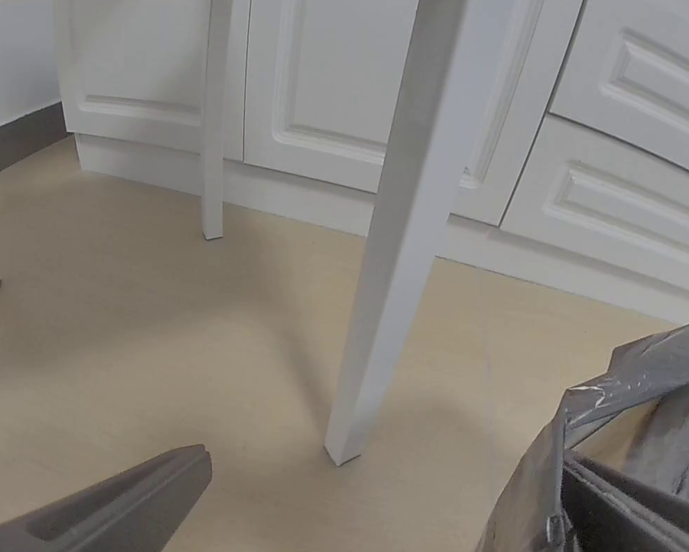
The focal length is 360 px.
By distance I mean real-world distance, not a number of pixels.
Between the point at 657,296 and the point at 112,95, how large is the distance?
1006 mm

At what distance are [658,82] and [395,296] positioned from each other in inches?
18.43

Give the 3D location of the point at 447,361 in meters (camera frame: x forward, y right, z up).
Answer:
(0.408, 0.120, -0.101)

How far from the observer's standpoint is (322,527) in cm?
25.2

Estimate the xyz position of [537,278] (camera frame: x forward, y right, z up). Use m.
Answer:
(0.548, 0.318, -0.004)

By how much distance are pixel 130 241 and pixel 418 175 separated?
1.630ft

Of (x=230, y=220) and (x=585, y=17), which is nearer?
(x=585, y=17)

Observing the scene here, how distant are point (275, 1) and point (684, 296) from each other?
2.627ft

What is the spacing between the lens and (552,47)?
0.344 meters

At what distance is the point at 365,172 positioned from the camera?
507mm

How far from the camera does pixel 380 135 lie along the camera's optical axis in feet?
1.550

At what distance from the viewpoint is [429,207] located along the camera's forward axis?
0.471ft

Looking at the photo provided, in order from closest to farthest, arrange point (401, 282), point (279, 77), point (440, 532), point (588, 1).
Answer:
1. point (401, 282)
2. point (440, 532)
3. point (588, 1)
4. point (279, 77)

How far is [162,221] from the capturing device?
543mm

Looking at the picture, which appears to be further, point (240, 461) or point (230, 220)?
point (230, 220)

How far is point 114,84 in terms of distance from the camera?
0.505 metres

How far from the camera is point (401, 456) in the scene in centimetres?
30.9

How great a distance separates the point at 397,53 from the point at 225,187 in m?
0.349

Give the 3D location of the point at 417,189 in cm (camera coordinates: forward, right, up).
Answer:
(13.6, 2.8, 3.4)

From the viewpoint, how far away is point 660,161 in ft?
1.234

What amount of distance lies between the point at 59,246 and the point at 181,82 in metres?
0.303

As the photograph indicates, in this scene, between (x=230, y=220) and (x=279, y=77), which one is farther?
(x=230, y=220)

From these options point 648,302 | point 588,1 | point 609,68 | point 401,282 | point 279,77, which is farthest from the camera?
point 648,302
